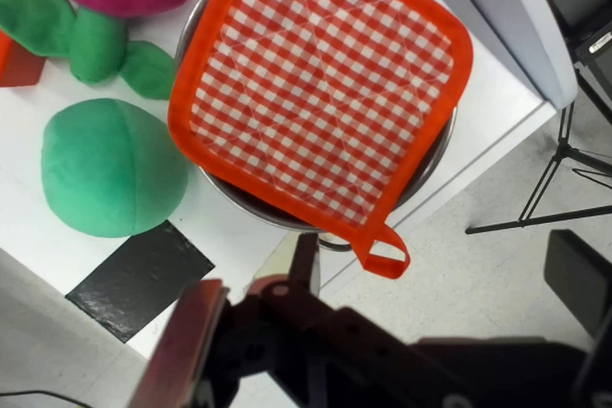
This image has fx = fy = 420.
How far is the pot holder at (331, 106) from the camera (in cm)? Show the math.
True span ≈ 11.2 cm
Opposite edges: (179, 64), (432, 145)
Span in pixels = sqrt((432 - 179)^2 + (145 - 64)^2) = 266 px
Depth = focal length * true span / span in pixels = 420 * 11.2 / 266 = 17.7 cm
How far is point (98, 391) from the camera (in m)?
1.320
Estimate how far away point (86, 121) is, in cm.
19.0
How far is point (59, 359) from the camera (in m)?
1.280
